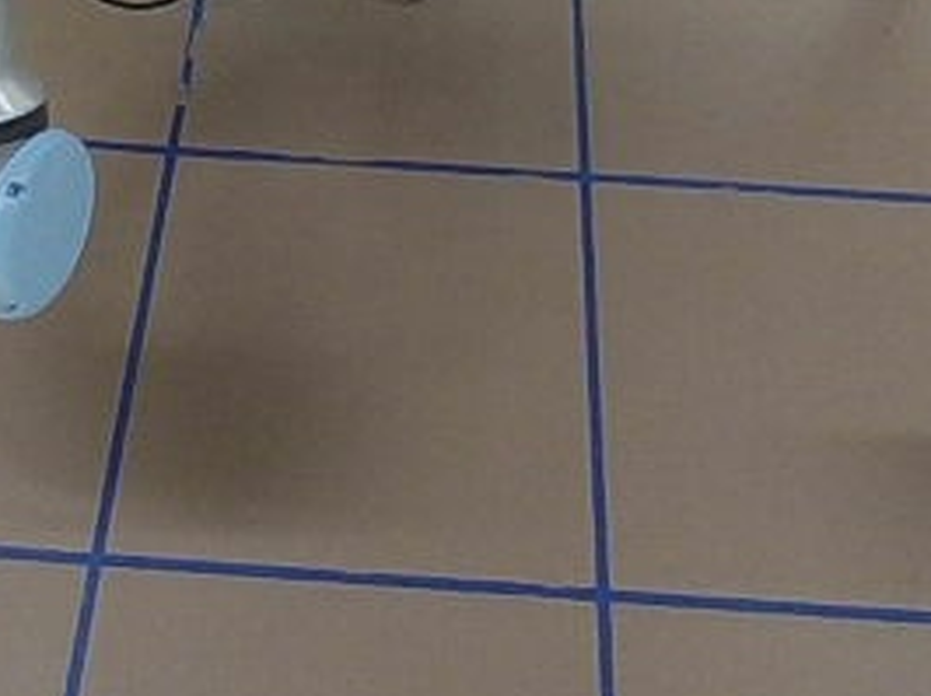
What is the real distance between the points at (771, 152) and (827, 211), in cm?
8.0
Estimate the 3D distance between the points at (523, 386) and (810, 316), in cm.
27.0
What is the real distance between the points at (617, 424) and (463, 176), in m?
0.282
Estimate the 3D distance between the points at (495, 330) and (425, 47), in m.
0.335
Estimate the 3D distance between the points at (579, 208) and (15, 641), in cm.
62.1
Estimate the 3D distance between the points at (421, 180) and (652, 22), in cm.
32.4
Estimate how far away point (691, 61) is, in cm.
132.2
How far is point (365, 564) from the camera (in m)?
1.016
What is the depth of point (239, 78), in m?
1.304
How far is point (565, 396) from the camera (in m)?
1.102
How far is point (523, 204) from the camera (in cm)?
122.0
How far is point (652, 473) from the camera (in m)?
1.062
